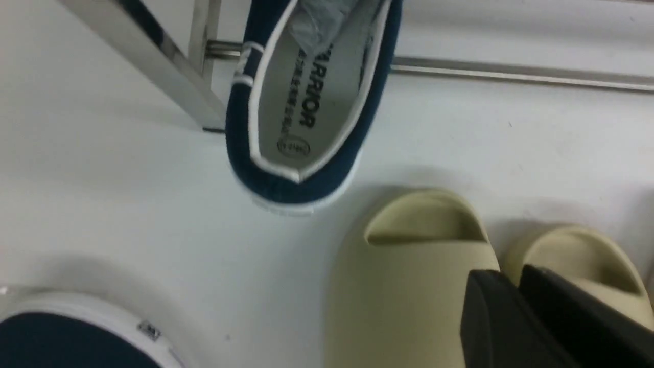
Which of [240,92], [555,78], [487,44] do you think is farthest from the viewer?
[487,44]

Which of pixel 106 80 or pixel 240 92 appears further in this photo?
pixel 106 80

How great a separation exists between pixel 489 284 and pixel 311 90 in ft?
0.503

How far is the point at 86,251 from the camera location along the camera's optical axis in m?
0.321

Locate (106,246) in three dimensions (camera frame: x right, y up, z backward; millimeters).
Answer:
(-155, -39, -322)

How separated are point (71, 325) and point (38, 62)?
18.5 cm

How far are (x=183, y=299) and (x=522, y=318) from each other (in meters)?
0.271

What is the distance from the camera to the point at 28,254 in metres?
0.319

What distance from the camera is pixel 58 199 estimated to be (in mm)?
323

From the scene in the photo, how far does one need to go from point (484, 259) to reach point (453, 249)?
0.019 m

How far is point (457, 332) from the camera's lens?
0.841 ft

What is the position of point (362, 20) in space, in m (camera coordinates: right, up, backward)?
(0.017, 0.085, -0.233)

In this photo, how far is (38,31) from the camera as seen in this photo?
12.99 inches

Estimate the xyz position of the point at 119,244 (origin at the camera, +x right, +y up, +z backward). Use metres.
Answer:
(-0.146, -0.038, -0.322)

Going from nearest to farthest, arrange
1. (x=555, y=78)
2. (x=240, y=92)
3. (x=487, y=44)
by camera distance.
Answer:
(x=240, y=92) < (x=555, y=78) < (x=487, y=44)

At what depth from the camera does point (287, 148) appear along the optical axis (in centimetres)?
23.0

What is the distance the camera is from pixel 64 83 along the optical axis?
328mm

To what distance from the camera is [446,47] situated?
335 mm

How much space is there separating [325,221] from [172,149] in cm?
12.0

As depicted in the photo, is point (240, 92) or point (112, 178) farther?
point (112, 178)

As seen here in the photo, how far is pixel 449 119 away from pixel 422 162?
37mm

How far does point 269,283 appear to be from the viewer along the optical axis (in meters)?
0.323
